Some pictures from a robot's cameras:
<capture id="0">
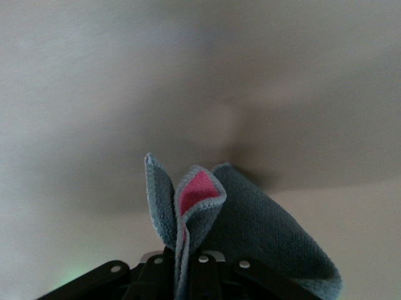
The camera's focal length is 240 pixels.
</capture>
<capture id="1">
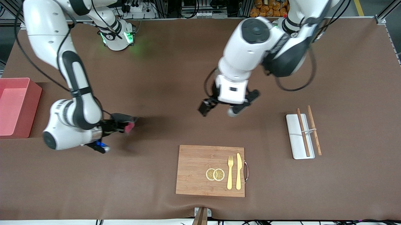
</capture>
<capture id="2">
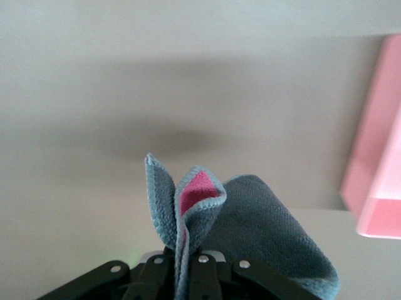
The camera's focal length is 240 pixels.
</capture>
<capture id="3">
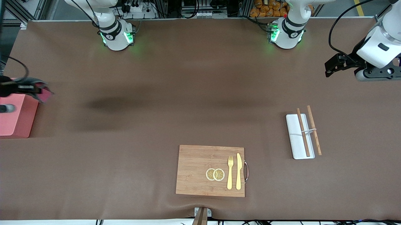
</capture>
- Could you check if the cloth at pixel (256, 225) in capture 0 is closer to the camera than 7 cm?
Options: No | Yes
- No
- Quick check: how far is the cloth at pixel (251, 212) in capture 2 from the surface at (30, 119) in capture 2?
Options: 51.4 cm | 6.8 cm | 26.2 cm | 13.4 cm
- 51.4 cm
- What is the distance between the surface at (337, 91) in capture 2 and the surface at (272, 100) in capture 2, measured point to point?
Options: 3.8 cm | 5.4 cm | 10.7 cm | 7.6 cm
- 10.7 cm
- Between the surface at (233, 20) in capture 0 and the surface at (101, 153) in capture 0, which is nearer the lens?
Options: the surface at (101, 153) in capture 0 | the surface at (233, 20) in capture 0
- the surface at (233, 20) in capture 0
